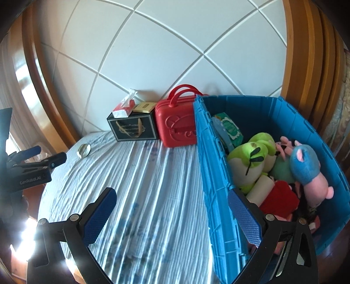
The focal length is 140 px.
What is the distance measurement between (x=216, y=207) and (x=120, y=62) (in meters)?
0.767

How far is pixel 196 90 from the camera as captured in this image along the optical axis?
530 millimetres

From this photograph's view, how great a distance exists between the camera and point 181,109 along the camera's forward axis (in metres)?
0.557

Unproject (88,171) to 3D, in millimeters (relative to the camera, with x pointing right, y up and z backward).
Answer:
(-493, -132, -670)

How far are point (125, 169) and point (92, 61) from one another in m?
0.663

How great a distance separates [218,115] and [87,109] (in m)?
0.885

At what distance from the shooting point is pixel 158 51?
1.746ft

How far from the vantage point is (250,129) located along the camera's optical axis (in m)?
0.547

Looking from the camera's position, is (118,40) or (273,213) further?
(118,40)

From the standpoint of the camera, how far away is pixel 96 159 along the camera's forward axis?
2.402ft

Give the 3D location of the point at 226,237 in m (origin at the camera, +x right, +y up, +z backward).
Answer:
(0.085, -0.138, -0.166)

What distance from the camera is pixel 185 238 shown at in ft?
1.302

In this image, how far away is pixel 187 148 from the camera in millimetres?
702

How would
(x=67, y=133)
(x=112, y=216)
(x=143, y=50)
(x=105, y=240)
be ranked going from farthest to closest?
(x=67, y=133)
(x=143, y=50)
(x=112, y=216)
(x=105, y=240)

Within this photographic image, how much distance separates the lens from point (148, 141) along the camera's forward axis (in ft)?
2.567

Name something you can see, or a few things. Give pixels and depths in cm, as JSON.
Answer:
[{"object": "red case", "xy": [177, 124], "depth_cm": 59.6}, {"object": "blue plastic crate", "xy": [209, 157], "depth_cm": 28.0}, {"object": "striped bed sheet", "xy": [142, 185], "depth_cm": 57.3}, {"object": "black gift box", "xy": [133, 126], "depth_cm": 72.1}]

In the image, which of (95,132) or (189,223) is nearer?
(189,223)

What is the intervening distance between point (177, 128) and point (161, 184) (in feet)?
0.855
